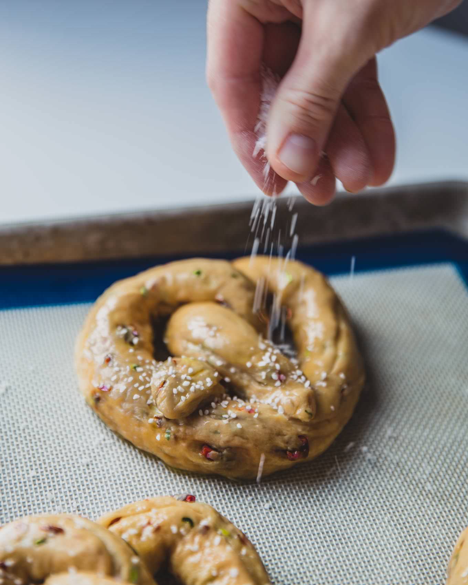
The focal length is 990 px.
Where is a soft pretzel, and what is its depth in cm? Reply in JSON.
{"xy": [221, 364], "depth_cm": 36.8}
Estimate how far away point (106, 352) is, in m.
0.375
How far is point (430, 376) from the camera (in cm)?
41.2
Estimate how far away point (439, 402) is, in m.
0.399
